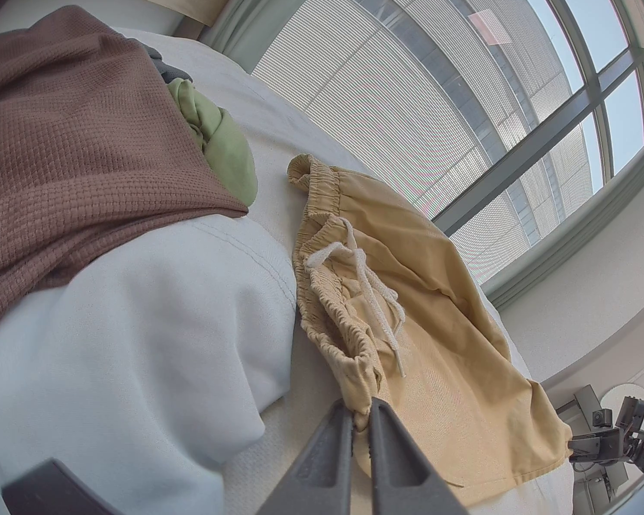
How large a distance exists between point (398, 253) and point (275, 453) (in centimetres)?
18.9

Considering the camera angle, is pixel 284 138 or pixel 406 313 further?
pixel 284 138

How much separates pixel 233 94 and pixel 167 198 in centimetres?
41.8

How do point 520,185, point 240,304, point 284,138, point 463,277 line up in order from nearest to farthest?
point 240,304, point 463,277, point 284,138, point 520,185

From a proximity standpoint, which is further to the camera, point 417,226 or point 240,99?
point 240,99

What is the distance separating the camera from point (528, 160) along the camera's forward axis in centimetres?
89.4

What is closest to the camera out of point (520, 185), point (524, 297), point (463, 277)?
point (463, 277)

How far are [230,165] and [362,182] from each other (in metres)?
0.126

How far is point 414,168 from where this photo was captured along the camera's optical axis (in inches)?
44.78

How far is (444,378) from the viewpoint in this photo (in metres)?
0.178

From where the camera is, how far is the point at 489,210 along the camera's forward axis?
121.8cm

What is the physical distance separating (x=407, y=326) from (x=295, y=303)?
0.442 feet

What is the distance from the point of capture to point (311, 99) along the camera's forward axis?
3.009 feet

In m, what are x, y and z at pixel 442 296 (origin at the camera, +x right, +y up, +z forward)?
(0.136, -0.043, 0.226)

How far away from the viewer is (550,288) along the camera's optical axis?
1246 millimetres

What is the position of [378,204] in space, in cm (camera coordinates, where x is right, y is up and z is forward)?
(5.4, 5.2, 21.1)

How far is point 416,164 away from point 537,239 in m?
1.234

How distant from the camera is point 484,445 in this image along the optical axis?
0.138 m

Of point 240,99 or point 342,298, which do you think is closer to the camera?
point 342,298

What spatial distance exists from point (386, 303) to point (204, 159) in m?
0.155

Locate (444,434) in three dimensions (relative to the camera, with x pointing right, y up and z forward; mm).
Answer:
(96, -143, 129)

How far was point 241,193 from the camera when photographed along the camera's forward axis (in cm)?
15.4

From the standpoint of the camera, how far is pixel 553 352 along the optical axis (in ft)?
3.437
